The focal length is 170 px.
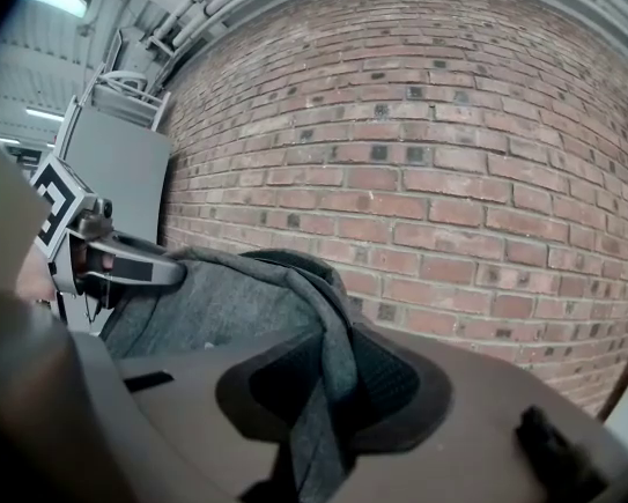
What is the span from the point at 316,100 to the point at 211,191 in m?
0.498

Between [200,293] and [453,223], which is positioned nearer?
[200,293]

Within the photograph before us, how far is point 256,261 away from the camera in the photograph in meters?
0.148

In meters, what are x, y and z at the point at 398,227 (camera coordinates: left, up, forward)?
(-0.176, 0.050, 0.337)

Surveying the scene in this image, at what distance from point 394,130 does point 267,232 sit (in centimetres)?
42.2

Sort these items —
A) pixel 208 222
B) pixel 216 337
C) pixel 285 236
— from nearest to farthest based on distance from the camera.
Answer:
pixel 216 337, pixel 285 236, pixel 208 222

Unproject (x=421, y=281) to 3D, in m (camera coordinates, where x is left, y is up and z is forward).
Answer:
(-0.222, -0.066, 0.322)

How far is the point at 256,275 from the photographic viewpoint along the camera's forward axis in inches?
5.61

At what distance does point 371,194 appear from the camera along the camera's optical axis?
0.357 meters

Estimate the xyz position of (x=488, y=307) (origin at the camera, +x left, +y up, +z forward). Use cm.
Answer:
(-36.1, -12.7, 25.6)

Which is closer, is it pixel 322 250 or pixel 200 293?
pixel 200 293

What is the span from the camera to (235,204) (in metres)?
0.552

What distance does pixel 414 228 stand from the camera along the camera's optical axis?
0.321m

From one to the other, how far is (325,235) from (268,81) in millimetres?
626

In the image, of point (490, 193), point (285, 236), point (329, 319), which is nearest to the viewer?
point (329, 319)

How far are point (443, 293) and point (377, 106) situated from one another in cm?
46.4

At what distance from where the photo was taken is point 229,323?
5.62 inches

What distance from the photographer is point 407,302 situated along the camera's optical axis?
33.7cm

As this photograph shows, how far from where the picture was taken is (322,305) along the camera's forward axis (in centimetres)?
11.7

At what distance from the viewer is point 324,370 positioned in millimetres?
101

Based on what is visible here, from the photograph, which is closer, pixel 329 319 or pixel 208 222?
pixel 329 319

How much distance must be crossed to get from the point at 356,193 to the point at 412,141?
17.6 centimetres

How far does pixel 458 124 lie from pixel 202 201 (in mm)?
869
